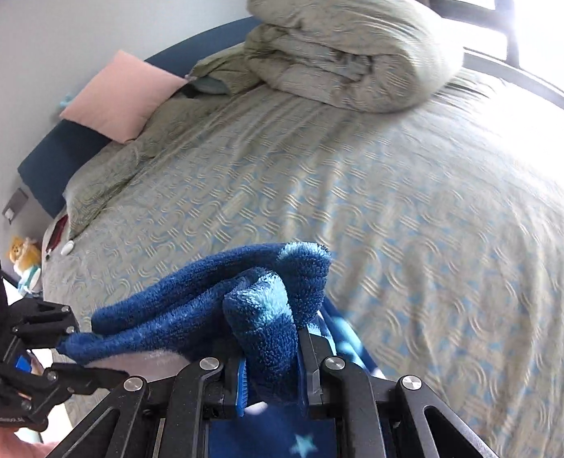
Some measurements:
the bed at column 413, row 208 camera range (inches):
13
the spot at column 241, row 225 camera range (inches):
16
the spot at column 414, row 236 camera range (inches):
12
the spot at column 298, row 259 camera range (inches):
4
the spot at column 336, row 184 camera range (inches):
16
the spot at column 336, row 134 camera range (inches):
20
